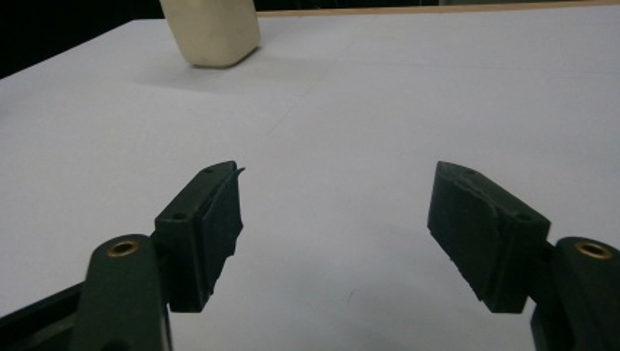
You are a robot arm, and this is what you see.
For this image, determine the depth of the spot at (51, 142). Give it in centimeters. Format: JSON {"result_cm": 30.0}
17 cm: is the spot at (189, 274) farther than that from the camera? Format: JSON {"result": false}
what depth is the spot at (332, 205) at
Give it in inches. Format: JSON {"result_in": 7.3}
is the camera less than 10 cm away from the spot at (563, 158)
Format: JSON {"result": false}
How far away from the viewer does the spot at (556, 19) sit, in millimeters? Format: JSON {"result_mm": 324}
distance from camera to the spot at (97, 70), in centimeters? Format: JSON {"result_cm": 44.3}
